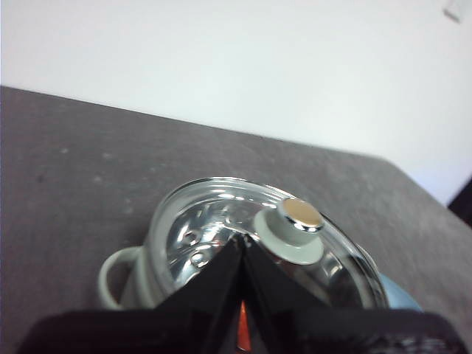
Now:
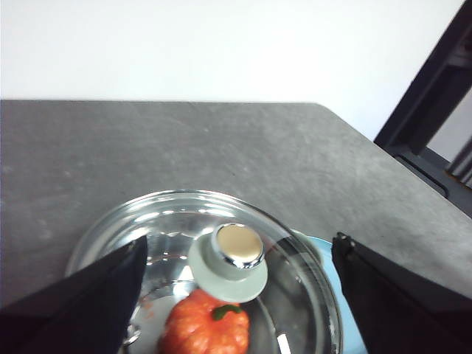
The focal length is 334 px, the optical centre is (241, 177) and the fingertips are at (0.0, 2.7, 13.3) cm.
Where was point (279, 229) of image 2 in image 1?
[336, 234]
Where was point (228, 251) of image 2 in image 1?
[292, 216]
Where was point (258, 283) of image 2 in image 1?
[312, 255]
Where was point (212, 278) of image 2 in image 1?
[274, 239]
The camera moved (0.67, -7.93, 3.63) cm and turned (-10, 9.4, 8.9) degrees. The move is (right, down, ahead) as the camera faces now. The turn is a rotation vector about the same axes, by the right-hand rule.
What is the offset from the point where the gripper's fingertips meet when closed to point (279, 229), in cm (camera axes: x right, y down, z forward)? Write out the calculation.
Same point in image 1: (336, 234)
Lens distortion: small
With the camera's turn undone = (336, 234) rotated by (10, -9.4, -8.9) degrees = (281, 164)
Parallax in y = 164 - 229 = -65 px
Pixels from centre = 164 - 177 = -13 px
Depth = (focal length * move down - pixels from centre * move ahead) / parallax = (334 * (-7.93) - (-13) * 3.63) / (-65) = (-2648.62 - (-47.19)) / (-65) = -2601.43 / (-65) = 40.0 cm
Right of the camera = (x - centre x) * depth / focal length = (279 - 241) * 40.0 / 334 = 4.6 cm
Down from the camera = (y - centre y) * depth / focal length = (229 - 177) * 40.0 / 334 = 6.2 cm
From the fingertips = (right, down, depth) - fingertips = (4.6, 6.2, 40.0) - (0.0, 2.7, 13.3) = (4.6, 3.5, 26.7) cm
Between the fingers? no
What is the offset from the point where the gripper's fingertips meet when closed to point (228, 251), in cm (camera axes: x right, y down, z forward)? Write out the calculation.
Same point in image 1: (292, 216)
Lens distortion: small
With the camera's turn undone = (292, 216) rotated by (10, -9.4, -8.9) degrees = (238, 153)
Parallax in y = 153 - 251 = -98 px
Pixels from centre = 153 - 177 = -24 px
Depth = (focal length * move down - pixels from centre * move ahead) / parallax = (334 * (-7.93) - (-24) * 3.63) / (-98) = (-2648.62 - (-87.12)) / (-98) = -2561.5 / (-98) = 26.1 cm
Right of the camera = (x - centre x) * depth / focal length = (228 - 241) * 26.1 / 334 = -1.0 cm
Down from the camera = (y - centre y) * depth / focal length = (251 - 177) * 26.1 / 334 = 5.8 cm
From the fingertips = (right, down, depth) - fingertips = (-1.0, 5.8, 26.1) - (0.0, 2.7, 13.3) = (-1.0, 3.1, 12.8) cm
Between the fingers? no
